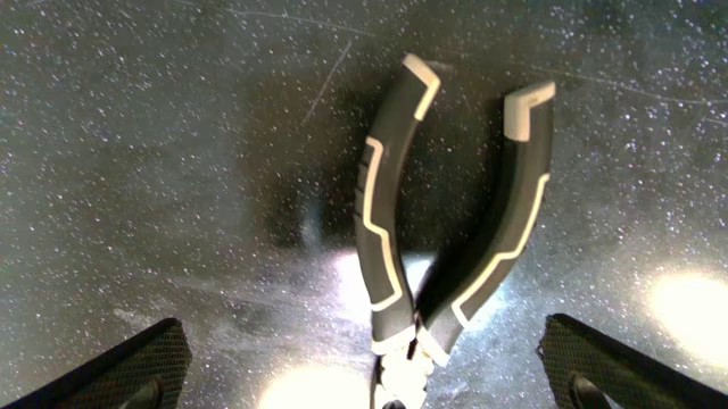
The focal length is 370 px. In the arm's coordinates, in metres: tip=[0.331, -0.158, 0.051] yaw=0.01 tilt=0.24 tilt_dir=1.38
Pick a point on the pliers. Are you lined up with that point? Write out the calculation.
Pliers: pixel (418, 328)
Going straight down, the gripper lands at: (358, 277)
Gap right in the image ≈ 0.021 m
Gap up in the image ≈ -0.013 m
Image right, in the arm's axes = (cos(yaw), sin(yaw)) = (cos(0.01), sin(0.01)) = (1.000, 0.010)
Image up, in the arm's axes = (-sin(yaw), cos(yaw)) = (-0.010, 1.000)
Move = gap right × image right + gap up × image up = 0.021 × (1.000, 0.010) + (-0.013) × (-0.010, 1.000) = (0.021, -0.013) m
New position = tip + move = (0.331, -0.158) + (0.021, -0.013) = (0.352, -0.171) m
Distance to move = √(0.021² + (-0.013)²) = 0.025 m
Lined up (within 0.02 m)? 0.025 ≥ 0.02, so no
